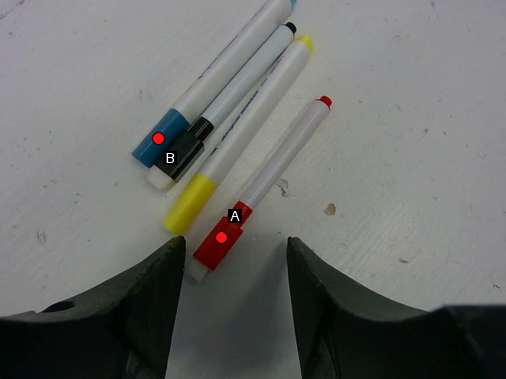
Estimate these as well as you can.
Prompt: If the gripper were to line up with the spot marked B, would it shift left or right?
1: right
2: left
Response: 2

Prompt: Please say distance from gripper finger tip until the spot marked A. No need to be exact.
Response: 0.01 metres

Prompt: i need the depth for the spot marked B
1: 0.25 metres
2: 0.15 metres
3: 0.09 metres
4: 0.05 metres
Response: 2

